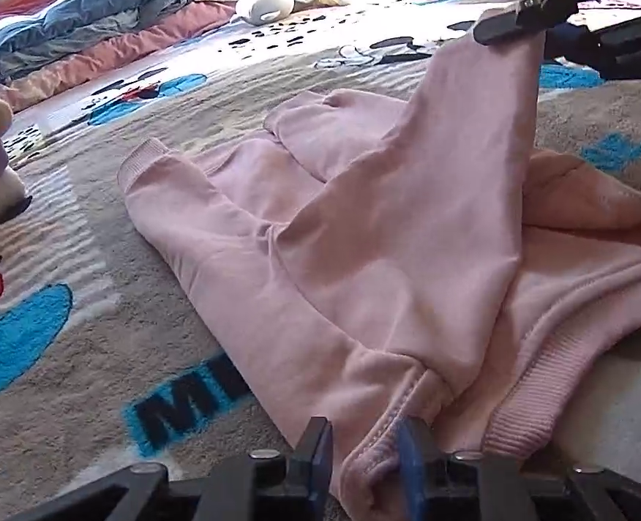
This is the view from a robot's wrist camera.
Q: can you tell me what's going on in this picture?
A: black grippers are handling a pink sweatshirt on a grey blanket with colorful cartoon prints.
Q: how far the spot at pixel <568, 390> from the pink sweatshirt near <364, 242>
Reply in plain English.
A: Straight-line distance, the spot at pixel <568, 390> to the pink sweatshirt near <364, 242>: 11.5 centimetres.
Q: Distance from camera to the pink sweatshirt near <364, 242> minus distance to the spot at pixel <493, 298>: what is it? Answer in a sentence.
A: Along the optical axis, the pink sweatshirt near <364, 242> is offset behind the spot at pixel <493, 298> by 4.5 centimetres.
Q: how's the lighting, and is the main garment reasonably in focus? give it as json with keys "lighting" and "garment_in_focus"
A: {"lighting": "bright", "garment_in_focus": true}
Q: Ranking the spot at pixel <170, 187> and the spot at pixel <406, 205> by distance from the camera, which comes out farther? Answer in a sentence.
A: Ranking the spot at pixel <170, 187> and the spot at pixel <406, 205> by depth, the farther comes out as the spot at pixel <170, 187>.
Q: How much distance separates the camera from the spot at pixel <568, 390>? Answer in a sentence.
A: The estimated depth of the spot at pixel <568, 390> from the camera is 16.5 centimetres.
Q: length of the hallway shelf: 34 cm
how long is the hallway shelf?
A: 34 cm
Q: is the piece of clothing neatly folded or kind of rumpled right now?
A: it's rumpled, with part of it lifted up by a gripper.
